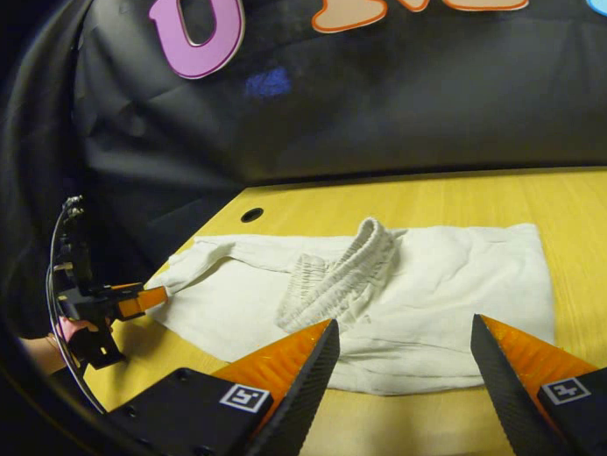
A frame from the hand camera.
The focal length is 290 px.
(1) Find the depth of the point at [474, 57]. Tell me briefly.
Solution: The depth is 26.1 centimetres.
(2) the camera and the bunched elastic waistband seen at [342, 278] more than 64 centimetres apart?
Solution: No.
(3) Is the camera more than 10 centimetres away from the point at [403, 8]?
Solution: Yes.
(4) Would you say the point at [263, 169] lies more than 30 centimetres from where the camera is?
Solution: Yes.
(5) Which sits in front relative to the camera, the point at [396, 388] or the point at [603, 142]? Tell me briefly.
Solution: The point at [396, 388], by the look of it.
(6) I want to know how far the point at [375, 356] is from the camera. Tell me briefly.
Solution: Maybe 22.5 centimetres.
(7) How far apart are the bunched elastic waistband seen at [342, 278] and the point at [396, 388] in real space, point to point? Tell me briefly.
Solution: Roughly 14.1 centimetres.
